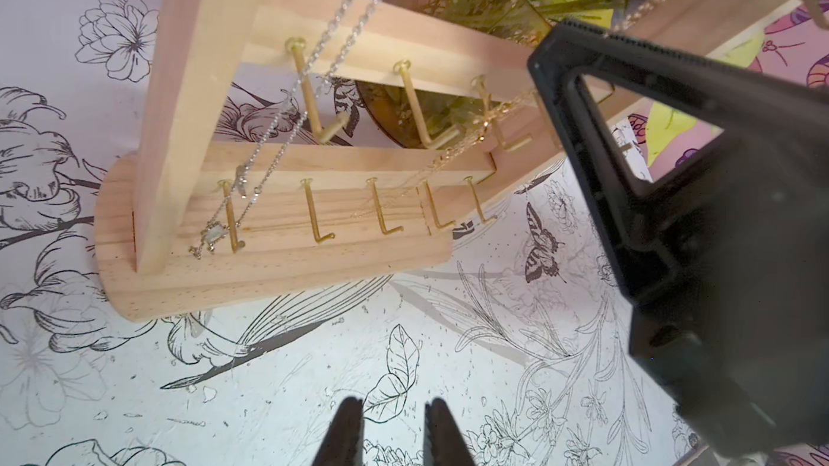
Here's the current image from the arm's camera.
Projected onto the approach axis, the distance from the fingertips to the gold hook located at column 402, row 66 comes to 8cm.
The lateral move that lines the hand up with the flower located at column 117, row 27 is 19cm left.
The along-axis distance from the fingertips to the flower located at column 117, row 27 works out to 22cm.
The vertical component of the gold hook located at column 402, row 66's offset from the gripper axis, in the wrist image, is 6cm up.
